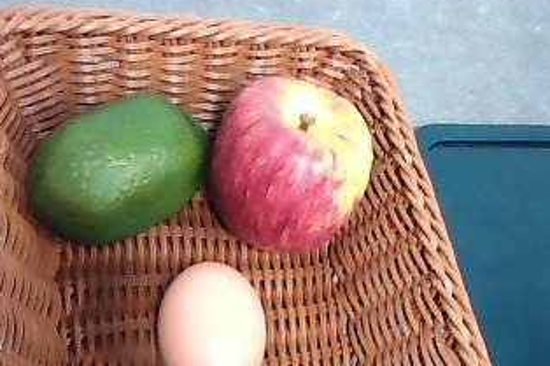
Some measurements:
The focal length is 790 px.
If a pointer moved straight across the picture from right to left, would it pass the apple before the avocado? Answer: Yes
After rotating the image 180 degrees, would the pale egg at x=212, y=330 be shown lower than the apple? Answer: No
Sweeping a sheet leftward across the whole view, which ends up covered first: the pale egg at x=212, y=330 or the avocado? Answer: The pale egg
